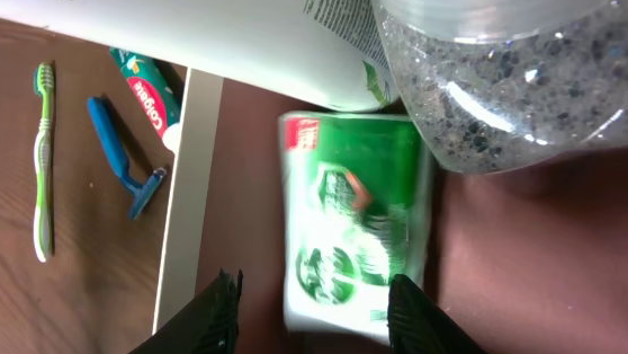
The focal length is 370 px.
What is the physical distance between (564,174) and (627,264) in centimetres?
3.5

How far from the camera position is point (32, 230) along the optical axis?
13.83 inches

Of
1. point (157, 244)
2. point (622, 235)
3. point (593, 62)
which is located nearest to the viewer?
point (593, 62)

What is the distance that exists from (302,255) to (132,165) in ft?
0.611

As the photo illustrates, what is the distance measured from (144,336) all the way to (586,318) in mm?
257

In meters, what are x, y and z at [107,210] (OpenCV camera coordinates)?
(-0.162, 0.026, 0.285)

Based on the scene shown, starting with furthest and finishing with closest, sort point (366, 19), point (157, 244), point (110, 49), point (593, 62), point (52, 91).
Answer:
point (52, 91), point (110, 49), point (157, 244), point (366, 19), point (593, 62)

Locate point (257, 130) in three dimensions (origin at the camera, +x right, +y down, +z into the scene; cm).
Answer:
(-2.0, -1.6, 12.8)

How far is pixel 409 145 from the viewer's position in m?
0.128

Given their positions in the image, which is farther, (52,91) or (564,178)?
(52,91)

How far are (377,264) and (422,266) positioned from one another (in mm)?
27

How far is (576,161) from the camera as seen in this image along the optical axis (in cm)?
13.0

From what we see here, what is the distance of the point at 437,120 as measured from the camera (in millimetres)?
63

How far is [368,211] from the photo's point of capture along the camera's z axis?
132 millimetres

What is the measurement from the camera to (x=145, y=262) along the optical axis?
0.257 metres

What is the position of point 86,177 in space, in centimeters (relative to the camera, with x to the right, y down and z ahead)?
(-19.1, 0.1, 30.3)

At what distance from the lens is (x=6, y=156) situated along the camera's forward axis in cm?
39.1

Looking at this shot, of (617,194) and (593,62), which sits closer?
(593,62)

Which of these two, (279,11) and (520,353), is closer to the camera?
(279,11)

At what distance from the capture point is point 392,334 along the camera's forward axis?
9.4 centimetres

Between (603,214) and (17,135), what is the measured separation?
0.486 m

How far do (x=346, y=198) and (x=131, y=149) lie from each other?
205mm

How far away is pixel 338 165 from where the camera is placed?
13.2 cm
